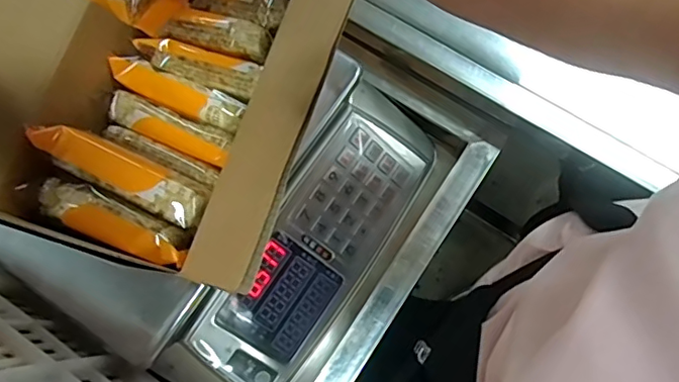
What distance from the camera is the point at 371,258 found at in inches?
21.60

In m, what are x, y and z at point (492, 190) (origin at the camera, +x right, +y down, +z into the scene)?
(0.300, -0.001, 1.101)

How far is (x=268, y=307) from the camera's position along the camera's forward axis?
20.14 inches

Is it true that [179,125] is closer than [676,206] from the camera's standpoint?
No

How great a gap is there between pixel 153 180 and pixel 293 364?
25.2cm

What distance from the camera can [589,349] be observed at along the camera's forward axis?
0.699ft

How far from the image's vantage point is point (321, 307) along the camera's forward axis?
534 millimetres

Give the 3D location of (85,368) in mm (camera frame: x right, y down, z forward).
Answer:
(-201, 141, 446)

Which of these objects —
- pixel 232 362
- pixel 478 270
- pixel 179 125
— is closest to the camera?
pixel 179 125

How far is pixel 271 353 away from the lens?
51.7 centimetres

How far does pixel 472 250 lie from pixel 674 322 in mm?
888

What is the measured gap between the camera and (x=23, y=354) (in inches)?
15.55

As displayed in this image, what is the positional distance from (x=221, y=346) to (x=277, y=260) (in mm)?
88

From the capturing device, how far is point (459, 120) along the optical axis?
55.4 centimetres

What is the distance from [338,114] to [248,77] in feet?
0.403

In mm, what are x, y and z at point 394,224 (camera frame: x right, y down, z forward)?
(55, 34, 559)

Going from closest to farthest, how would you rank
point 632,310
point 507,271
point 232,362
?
point 632,310
point 507,271
point 232,362

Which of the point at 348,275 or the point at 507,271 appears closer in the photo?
the point at 507,271

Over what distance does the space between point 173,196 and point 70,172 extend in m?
0.071

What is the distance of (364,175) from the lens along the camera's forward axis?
53.2cm

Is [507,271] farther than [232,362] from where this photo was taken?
No

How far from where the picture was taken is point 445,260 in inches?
42.25

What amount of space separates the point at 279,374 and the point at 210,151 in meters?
0.234
